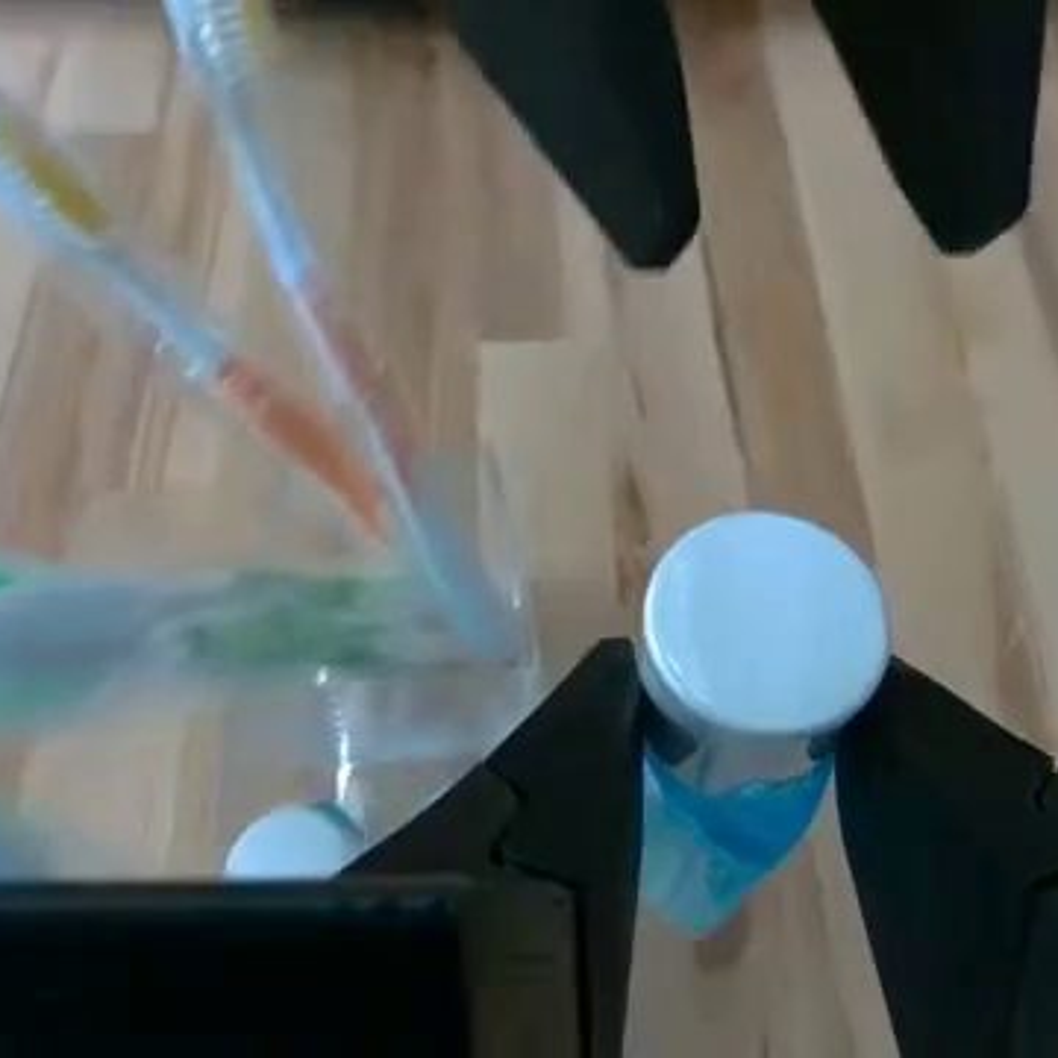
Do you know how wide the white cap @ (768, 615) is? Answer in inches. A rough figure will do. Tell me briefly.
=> 1 inch wide.
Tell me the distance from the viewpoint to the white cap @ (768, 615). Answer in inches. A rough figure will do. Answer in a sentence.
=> It's roughly 4 inches from the lens.
